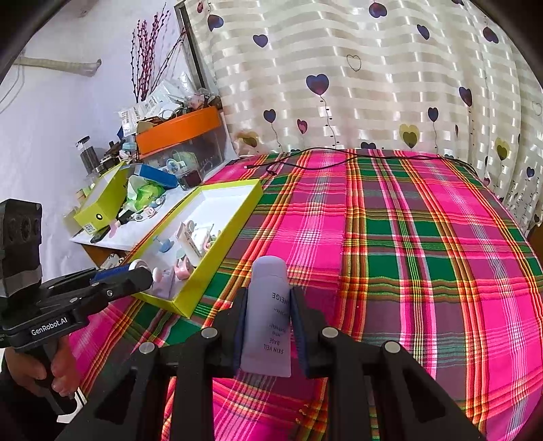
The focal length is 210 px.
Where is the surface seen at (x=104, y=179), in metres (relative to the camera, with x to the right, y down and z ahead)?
(-0.701, -0.248, 0.651)

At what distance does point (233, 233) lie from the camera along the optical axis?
12.07 inches

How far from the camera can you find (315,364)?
6.6cm

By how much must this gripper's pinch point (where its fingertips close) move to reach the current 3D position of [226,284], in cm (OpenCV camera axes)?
(-5.3, 2.0, 11.8)

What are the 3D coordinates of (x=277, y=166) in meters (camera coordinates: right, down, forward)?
(0.023, -0.196, 0.541)

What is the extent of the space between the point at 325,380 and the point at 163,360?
13.2 centimetres

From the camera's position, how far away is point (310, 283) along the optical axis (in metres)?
0.220

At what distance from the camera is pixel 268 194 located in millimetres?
405

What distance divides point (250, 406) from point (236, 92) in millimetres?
688

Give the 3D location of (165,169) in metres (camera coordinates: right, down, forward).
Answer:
(-0.364, -0.244, 0.639)

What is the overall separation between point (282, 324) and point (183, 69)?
33.20 inches

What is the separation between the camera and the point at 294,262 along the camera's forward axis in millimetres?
250

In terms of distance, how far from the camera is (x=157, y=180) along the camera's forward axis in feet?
1.861

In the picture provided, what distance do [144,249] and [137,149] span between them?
59.8 centimetres

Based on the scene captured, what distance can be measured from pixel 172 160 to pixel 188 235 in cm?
49.4

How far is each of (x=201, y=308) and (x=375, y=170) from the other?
1.411 feet

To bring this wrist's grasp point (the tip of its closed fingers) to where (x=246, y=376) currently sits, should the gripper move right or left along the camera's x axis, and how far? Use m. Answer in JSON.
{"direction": "left", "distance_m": 0.021}

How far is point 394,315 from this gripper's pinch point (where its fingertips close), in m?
0.127

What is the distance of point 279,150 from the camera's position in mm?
648

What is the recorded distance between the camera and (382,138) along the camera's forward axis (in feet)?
1.638

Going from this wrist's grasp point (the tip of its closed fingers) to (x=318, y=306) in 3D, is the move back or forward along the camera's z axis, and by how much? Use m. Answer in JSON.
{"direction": "forward", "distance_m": 0.067}

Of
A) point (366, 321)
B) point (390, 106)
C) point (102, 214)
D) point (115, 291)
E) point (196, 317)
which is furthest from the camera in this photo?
point (102, 214)

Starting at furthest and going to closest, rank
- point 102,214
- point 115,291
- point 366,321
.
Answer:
point 102,214 > point 366,321 > point 115,291

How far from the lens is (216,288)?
24.5 cm

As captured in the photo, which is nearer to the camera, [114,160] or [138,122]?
[138,122]

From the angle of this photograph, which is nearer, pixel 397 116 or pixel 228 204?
pixel 228 204
